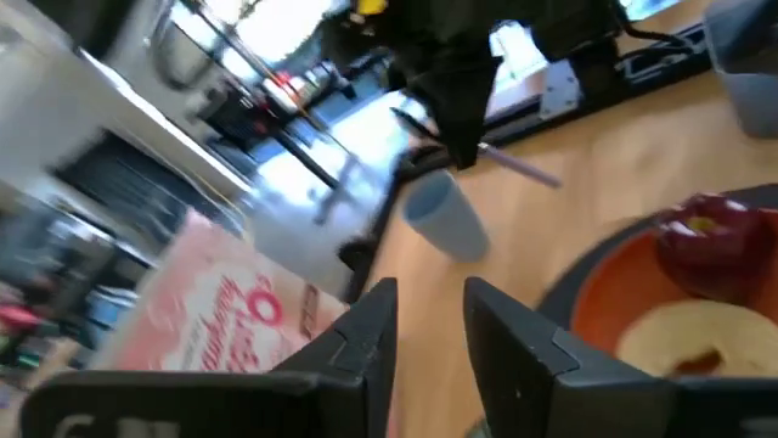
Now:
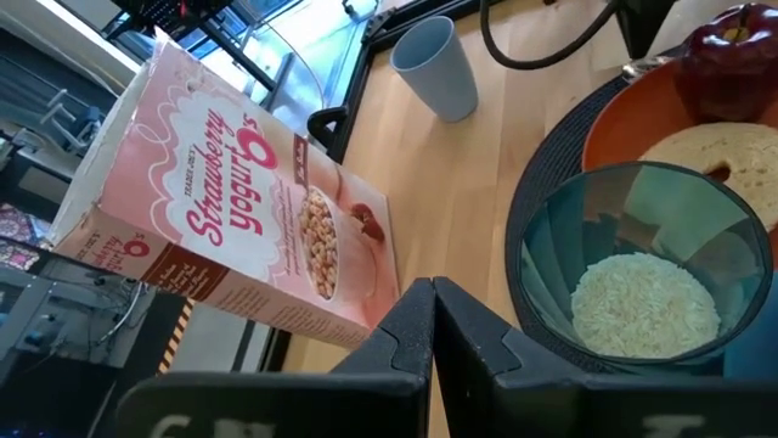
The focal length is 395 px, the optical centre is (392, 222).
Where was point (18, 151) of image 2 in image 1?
[119, 245]
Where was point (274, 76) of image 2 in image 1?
[336, 174]
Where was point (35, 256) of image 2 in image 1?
hidden
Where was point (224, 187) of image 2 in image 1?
[222, 356]
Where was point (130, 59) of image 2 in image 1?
[219, 163]
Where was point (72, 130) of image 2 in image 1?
[167, 223]
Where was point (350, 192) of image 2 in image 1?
hidden
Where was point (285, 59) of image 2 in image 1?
[347, 158]
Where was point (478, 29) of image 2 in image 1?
[494, 166]
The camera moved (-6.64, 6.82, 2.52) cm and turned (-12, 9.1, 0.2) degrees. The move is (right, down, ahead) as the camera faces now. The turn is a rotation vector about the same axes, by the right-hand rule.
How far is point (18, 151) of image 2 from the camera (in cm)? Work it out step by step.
In image 1: (119, 245)
Lens distortion: small
Corrected for the turn = (119, 245) rotated by (12, -9.1, -0.2) degrees = (10, 160)
Disparity in y = 160 - 151 = 9 px, too small to triangulate
Depth by eye ≈ 245.3 cm
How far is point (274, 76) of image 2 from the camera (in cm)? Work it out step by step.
In image 1: (336, 174)
Lens distortion: small
Corrected for the turn = (336, 174) rotated by (12, -9.1, -0.2) degrees = (265, 83)
Disparity in x = 265 - 274 = -9 px, too small to triangulate
Depth by eye ≈ 313.1 cm
